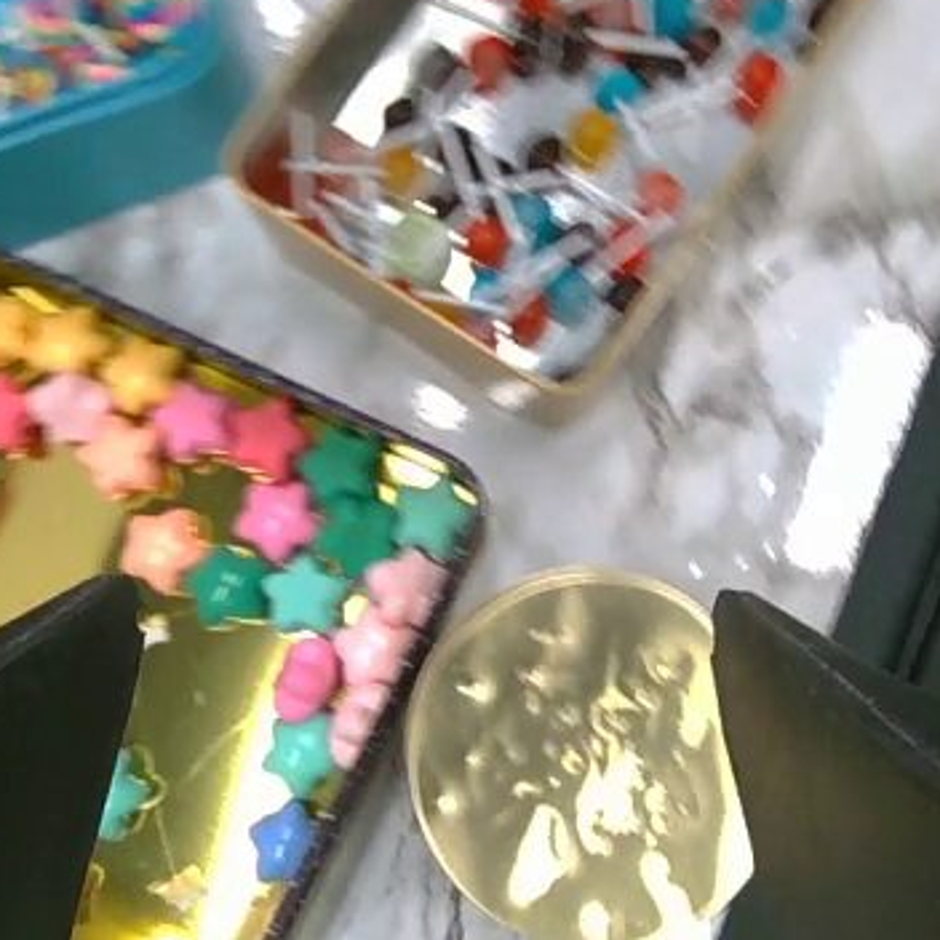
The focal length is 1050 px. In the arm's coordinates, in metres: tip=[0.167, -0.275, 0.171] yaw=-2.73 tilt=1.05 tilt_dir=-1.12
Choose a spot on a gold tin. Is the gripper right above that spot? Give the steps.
Gold tin: pixel (575, 799)
Spot straight below the gripper: (459, 636)
Gap right in the image ≈ 0.025 m
Gap up in the image ≈ -0.035 m
Image right, in the arm's axes = (cos(yaw), sin(yaw)) = (cos(-2.73), sin(-2.73)) = (-0.916, -0.400)
Image up, in the arm's axes = (-sin(yaw), cos(yaw)) = (0.400, -0.916)
Move = gap right * image right + gap up * image up = 0.025 * (-0.916, -0.400) + (-0.035) * (0.400, -0.916) = (-0.037, 0.022) m
Goal = tip + move = (0.167, -0.275) + (-0.037, 0.022) = (0.130, -0.253) m
Distance to move = sqrt((-0.037)^2 + 0.022^2) = 0.043 m
Lined up (within 0.02 m)? 0.043 >= 0.02, so no
